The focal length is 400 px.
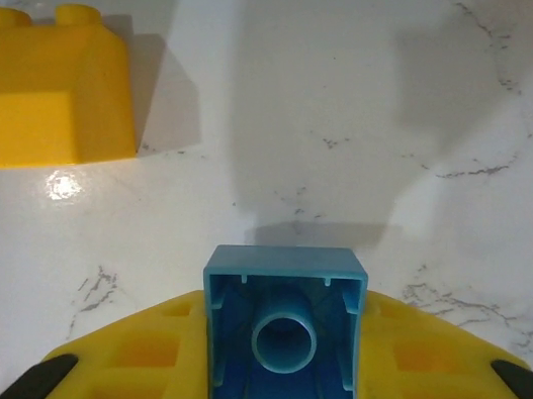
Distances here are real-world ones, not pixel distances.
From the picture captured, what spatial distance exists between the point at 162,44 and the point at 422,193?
76 mm

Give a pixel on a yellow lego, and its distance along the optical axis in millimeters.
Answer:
(43, 88), 69 millimeters

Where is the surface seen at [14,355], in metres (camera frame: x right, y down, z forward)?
(-0.068, 0.042, 0.109)

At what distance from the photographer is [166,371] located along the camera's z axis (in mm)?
62

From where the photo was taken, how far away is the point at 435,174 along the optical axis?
0.333ft

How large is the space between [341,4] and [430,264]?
0.233 ft

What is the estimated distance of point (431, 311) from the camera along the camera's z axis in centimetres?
10.7

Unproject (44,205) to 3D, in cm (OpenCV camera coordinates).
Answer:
(-5.7, 0.2, 10.3)

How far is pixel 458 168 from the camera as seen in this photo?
0.332 feet

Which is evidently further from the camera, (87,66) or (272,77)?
(272,77)

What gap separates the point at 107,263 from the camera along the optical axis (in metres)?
0.105

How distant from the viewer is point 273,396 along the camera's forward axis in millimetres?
82

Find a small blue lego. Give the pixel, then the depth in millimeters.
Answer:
[285, 334], 86 millimeters

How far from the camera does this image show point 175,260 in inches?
4.14

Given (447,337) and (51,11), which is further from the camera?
(51,11)

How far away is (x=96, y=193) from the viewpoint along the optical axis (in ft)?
0.337

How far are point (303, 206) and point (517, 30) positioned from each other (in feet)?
0.230

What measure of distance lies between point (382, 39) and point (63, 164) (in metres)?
0.078
